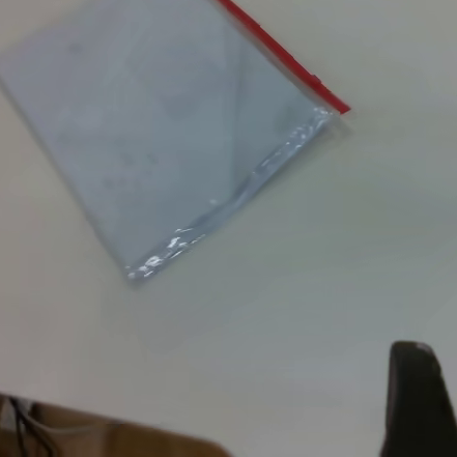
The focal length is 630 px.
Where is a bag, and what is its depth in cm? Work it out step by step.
Location: (158, 104)
Opposite edges: (61, 175), (269, 34)
Apparent size = √((269 - 61)² + (175 - 34)²) = 251 px
Real size ≈ 23.2 cm
Depth = focal length × real size / apparent size = 630 × 23.2 / 251 = 58.2 cm
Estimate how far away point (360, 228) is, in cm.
50.9
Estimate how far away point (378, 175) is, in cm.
52.7
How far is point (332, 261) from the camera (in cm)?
50.0
